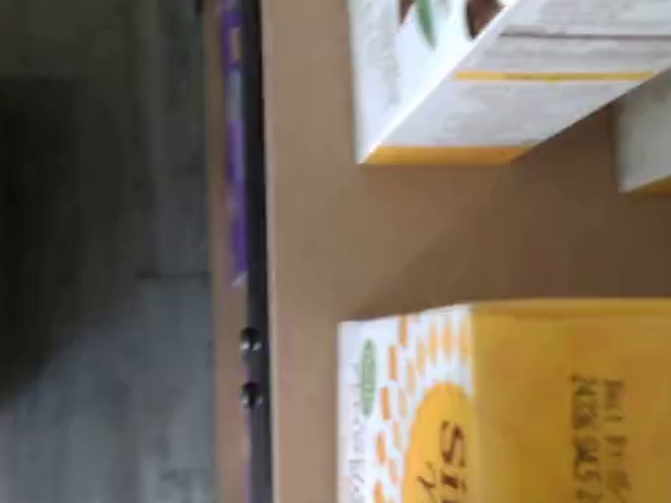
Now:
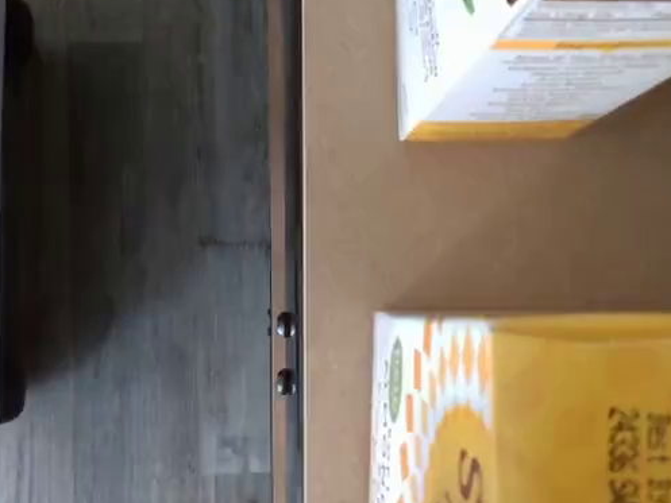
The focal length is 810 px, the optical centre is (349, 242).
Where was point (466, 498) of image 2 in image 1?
[449, 462]
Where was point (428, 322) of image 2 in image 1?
[403, 318]
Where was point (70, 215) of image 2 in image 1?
[4, 249]
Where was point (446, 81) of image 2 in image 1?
[406, 108]
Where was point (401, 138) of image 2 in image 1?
[358, 162]
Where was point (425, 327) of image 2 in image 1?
[400, 322]
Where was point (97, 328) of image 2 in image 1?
[32, 364]
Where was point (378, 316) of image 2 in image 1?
[344, 325]
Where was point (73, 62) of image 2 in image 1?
[6, 96]
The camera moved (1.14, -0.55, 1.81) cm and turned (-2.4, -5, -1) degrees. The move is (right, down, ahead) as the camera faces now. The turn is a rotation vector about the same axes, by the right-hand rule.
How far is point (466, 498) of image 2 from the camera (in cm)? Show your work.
In image 1: (449, 462)
Lens distortion: small
Corrected for the turn = (449, 462) rotated by (2.4, 5, 1) degrees = (517, 431)
Shift in y = 431 - 498 = -67 px
Pixels from centre = 431 - 242 = 189 px
Depth = (focal length × move down - pixels from centre × move ahead) / shift = (810 × (-0.55) - 189 × 1.81) / (-67) = (-445.5 - 342.09) / (-67) = -787.59 / (-67) = 11.8 cm
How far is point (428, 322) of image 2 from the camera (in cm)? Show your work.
In image 1: (403, 318)
Lens distortion: small
Corrected for the turn = (403, 318) rotated by (2.4, 5, 1) degrees = (473, 286)
Shift in x = 473 - 428 = 45 px
Pixels from centre = 473 - 349 = 124 px
Depth = (focal length × move right - pixels from centre × move ahead) / shift = (810 × 1.14 - 124 × 1.81) / 45 = (923.4 - 224.44) / 45 = 698.96 / 45 = 15.5 cm
